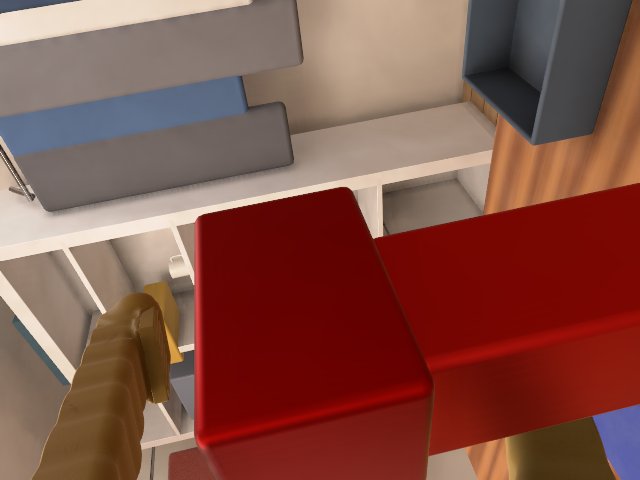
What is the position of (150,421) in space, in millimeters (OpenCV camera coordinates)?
(-1104, 1182, 3188)

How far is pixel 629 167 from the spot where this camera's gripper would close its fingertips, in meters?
0.333

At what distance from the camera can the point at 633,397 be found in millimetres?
82

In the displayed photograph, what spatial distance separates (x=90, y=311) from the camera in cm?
282.1

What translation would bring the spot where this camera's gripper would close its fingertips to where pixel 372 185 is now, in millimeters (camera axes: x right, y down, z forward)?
(229, -271, 1898)

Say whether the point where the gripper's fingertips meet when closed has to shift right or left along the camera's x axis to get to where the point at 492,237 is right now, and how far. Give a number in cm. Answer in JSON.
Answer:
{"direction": "right", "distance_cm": 3.0}

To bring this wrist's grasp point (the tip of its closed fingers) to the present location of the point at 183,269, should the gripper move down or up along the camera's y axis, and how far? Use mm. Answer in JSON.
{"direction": "down", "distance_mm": 115}

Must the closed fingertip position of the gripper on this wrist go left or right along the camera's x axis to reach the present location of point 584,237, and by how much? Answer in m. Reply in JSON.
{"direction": "right", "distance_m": 0.044}

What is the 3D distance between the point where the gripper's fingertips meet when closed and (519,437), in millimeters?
137

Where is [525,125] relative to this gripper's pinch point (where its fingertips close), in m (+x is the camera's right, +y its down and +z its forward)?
(0.195, -0.142, 0.231)

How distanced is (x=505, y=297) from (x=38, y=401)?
337.0 centimetres

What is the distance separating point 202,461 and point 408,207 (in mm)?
2060

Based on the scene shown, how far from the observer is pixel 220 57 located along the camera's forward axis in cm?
182.6

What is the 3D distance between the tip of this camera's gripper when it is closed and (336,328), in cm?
17.1

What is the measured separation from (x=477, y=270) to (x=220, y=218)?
42 mm

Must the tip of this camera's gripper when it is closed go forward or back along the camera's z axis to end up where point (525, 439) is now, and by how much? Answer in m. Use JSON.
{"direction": "back", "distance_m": 0.131}

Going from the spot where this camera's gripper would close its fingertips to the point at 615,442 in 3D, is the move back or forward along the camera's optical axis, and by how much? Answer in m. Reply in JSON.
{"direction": "forward", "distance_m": 0.203}

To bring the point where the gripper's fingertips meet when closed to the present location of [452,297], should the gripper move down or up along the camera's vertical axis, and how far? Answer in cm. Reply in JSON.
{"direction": "up", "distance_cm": 2.5}

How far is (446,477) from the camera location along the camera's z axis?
10.462 ft

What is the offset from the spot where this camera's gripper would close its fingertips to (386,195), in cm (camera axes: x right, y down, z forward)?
(36.2, -27.5, 242.6)
